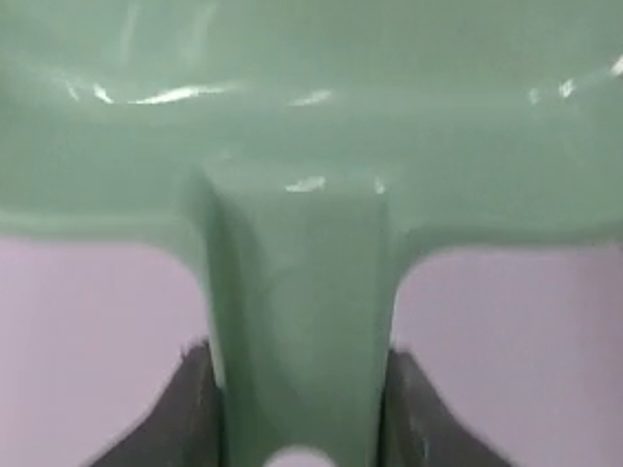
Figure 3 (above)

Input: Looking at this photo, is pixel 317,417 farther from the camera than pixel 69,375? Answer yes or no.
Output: no
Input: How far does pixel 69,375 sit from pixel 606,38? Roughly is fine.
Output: 0.40 metres
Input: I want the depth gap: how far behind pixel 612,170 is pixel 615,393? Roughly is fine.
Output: 0.53 metres
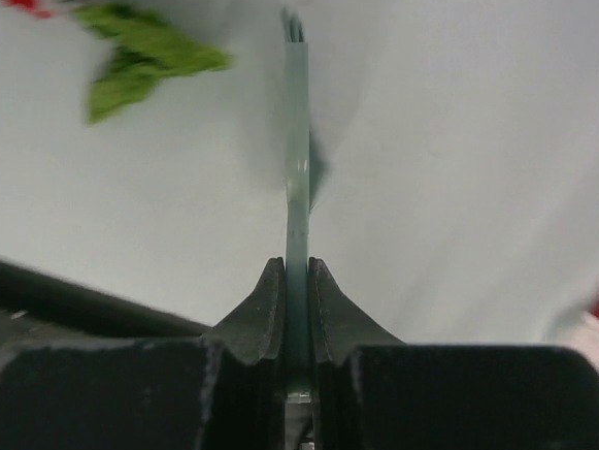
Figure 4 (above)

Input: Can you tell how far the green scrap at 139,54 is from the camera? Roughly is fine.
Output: 0.23 metres
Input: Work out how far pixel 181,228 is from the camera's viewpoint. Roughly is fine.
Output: 0.30 metres
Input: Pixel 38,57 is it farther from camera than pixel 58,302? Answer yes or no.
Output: no
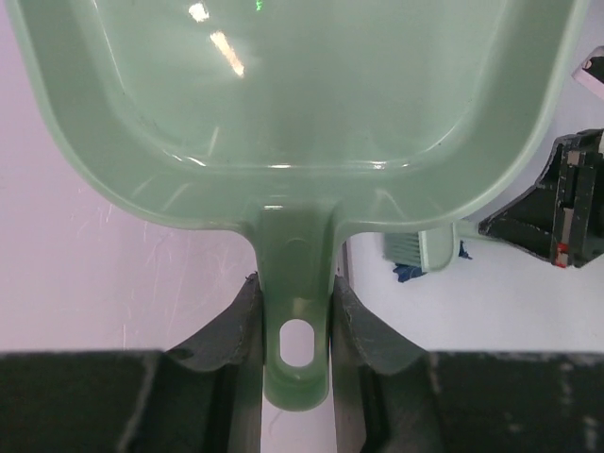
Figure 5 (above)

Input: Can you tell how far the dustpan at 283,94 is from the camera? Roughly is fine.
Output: 0.12 metres
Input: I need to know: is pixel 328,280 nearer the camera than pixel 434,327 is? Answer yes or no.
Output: yes
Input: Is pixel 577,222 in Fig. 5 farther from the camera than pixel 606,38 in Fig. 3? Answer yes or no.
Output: yes
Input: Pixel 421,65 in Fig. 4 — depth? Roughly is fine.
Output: 0.27 metres
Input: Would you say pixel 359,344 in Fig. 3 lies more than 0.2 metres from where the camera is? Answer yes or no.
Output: no
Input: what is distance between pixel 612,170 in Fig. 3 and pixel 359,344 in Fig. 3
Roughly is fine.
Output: 0.04 metres
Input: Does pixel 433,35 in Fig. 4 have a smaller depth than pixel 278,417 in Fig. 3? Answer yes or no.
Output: no
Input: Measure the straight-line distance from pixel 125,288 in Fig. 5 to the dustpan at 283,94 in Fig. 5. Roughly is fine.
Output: 0.28 metres
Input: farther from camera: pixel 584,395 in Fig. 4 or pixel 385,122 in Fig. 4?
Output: pixel 385,122 in Fig. 4
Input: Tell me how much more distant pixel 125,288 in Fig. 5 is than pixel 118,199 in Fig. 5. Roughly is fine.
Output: 0.22 metres
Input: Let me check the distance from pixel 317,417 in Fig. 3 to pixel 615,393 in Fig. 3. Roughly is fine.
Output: 0.58 metres
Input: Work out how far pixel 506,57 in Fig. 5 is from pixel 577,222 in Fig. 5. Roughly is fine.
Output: 0.22 metres
